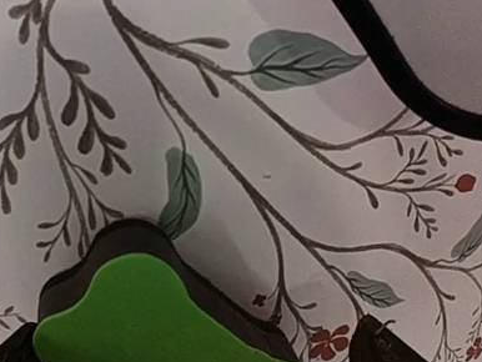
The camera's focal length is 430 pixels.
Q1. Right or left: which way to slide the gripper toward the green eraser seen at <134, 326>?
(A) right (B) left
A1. (B) left

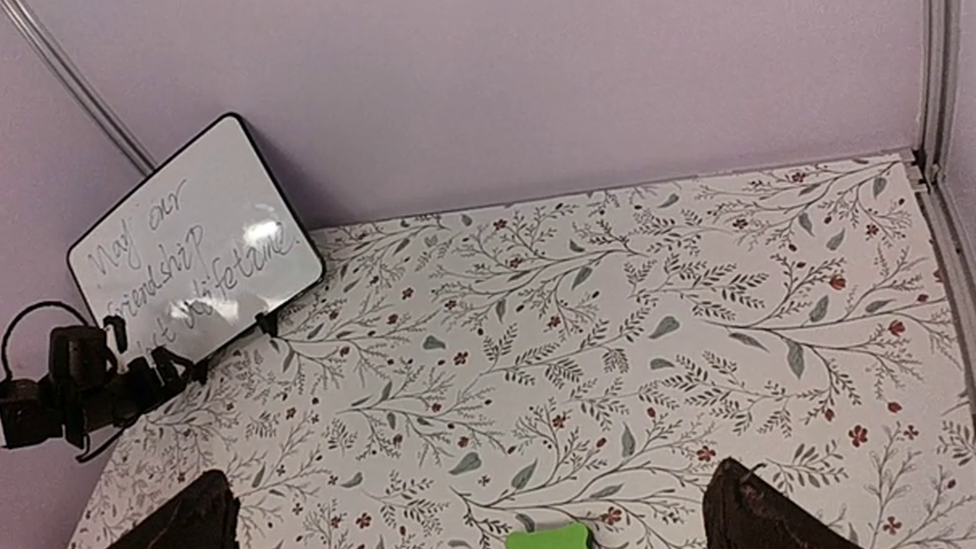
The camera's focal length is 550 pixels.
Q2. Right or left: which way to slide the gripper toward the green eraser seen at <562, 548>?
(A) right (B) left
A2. (A) right

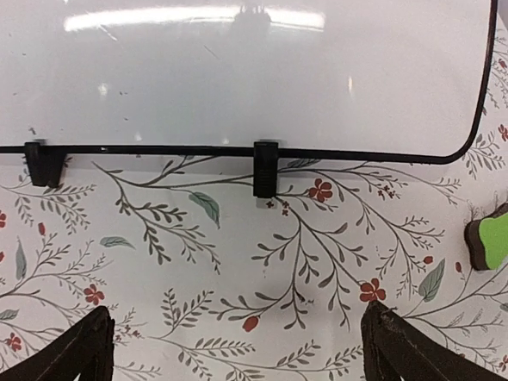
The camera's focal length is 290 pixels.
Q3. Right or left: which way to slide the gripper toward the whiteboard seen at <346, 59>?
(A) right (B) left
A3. (A) right

